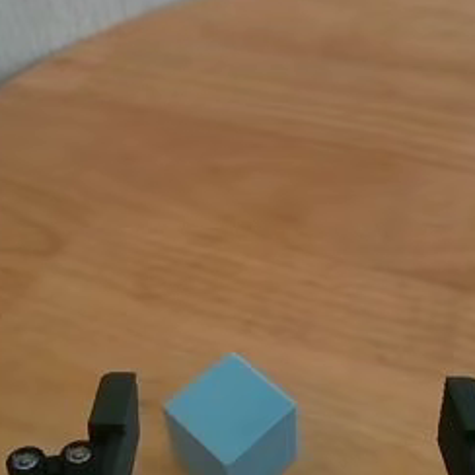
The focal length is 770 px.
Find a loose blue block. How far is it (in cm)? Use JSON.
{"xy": [228, 431], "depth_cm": 22.6}
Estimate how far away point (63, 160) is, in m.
0.381
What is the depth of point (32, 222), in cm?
34.6
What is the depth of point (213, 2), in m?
0.498
